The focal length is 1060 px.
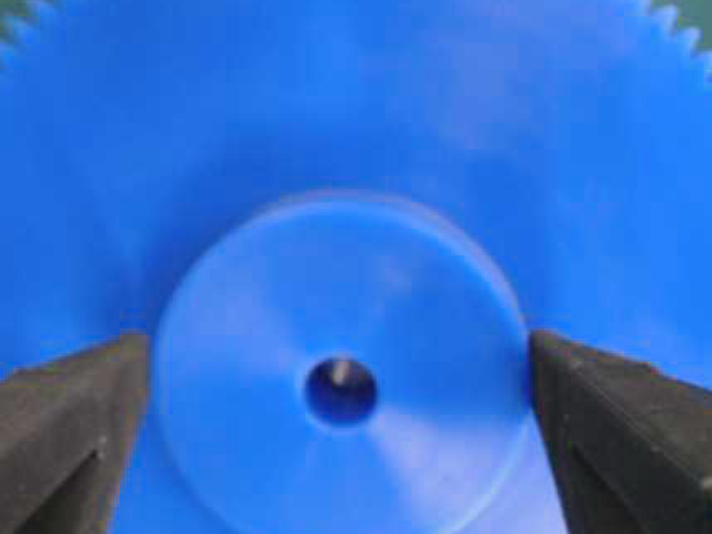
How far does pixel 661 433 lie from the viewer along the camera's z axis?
0.110 meters

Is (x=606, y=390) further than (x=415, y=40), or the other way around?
(x=415, y=40)

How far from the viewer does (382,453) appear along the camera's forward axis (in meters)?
0.165

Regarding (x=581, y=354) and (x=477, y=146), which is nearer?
(x=581, y=354)

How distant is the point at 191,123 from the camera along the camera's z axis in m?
0.176

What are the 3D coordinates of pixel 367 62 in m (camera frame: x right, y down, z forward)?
(0.002, -0.033, 0.174)

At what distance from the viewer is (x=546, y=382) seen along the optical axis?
148 millimetres

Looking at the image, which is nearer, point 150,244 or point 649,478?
point 649,478

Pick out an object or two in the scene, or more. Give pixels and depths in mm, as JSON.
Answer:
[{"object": "raised hub", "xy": [238, 460], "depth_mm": 166}]

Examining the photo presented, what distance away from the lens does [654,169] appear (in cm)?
17.7

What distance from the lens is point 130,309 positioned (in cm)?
18.1

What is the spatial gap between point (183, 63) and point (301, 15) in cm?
2.1

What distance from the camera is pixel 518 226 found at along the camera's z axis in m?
0.177

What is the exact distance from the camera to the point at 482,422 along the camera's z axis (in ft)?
0.536

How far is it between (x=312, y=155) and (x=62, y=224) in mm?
44

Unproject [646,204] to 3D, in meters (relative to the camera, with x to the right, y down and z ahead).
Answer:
(0.049, -0.010, 0.177)

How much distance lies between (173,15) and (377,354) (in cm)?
6.4

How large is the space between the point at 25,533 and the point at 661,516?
3.15 inches
